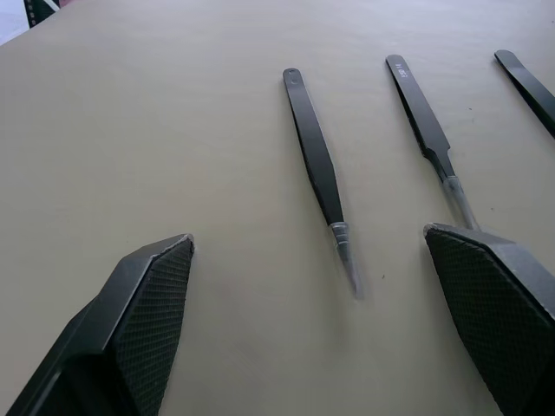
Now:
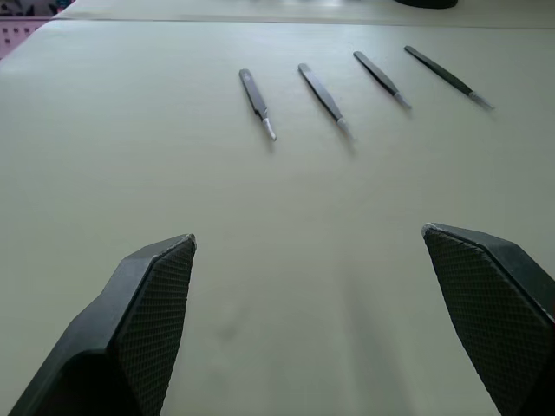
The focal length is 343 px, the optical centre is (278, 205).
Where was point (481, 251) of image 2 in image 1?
on the gripper
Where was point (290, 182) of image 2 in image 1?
hidden
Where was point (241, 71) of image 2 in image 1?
[391, 57]
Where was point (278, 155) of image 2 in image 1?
hidden
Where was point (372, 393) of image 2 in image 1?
out of view
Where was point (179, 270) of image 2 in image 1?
on the gripper
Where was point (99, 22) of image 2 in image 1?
out of view
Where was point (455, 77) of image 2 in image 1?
out of view
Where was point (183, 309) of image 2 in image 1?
on the gripper
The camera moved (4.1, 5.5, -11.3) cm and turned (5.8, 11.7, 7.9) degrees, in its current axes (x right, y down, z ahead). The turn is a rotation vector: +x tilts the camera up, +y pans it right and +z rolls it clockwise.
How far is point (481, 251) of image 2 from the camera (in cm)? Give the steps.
Same point in image 1: it moves with the camera, so can't triangulate
Estimated depth ≈ 7.3 cm
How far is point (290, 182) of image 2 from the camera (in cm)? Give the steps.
Same point in image 1: hidden, so can't triangulate
Estimated depth ≈ 19.6 cm
